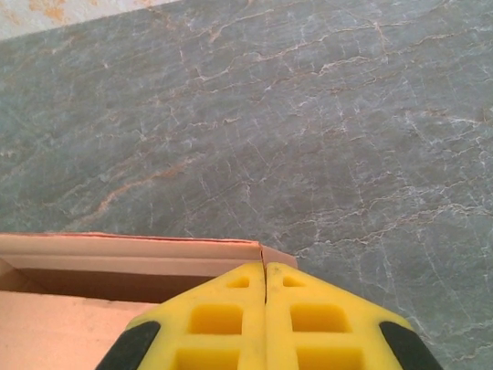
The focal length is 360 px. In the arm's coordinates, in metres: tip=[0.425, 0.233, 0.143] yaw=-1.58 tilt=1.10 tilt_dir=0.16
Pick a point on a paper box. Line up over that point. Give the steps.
Paper box: pixel (64, 321)
Where the gripper would land: (343, 343)
Error right in the picture ≈ -0.087 m
Error up in the picture ≈ -0.001 m
Picture right, in the arm's axes = (cos(yaw), sin(yaw)) = (cos(-1.58), sin(-1.58)) = (-0.009, -1.000)
Picture up, in the arm's axes = (-sin(yaw), cos(yaw)) = (1.000, -0.009)
Move = error right · picture right + error up · picture up = -0.087 · (-0.009, -1.000) + (-0.001) · (1.000, -0.009) = (0.000, 0.087) m
Target = tip + move = (0.425, 0.233) + (0.000, 0.087) = (0.425, 0.320) m
Length of the move = √(0.000² + 0.087²) = 0.087 m
Lined up before moving (within 0.02 m)? 0.087 ≥ 0.02, so no
